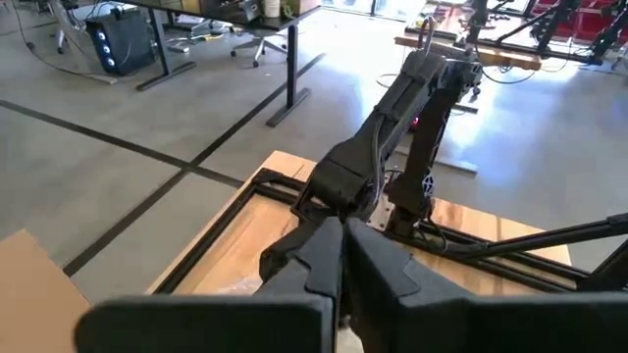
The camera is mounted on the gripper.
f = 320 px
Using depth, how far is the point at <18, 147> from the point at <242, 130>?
5 feet
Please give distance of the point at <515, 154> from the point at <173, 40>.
12 feet
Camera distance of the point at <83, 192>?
6 feet
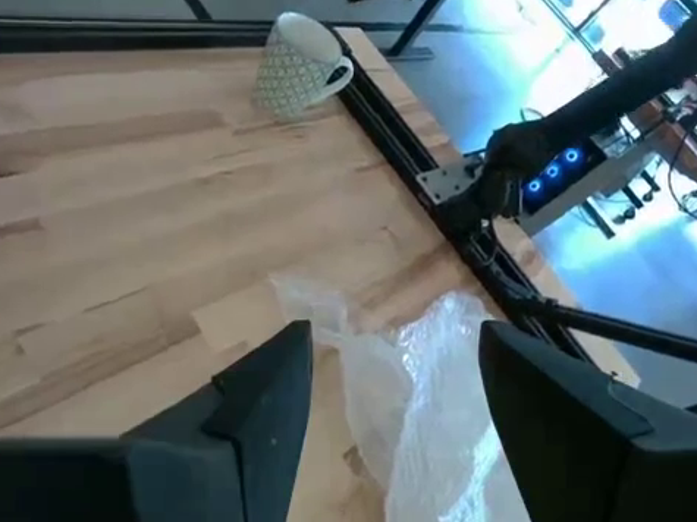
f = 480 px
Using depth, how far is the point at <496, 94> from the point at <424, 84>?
2 feet
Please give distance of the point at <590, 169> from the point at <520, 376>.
7 feet
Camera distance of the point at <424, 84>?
9 feet
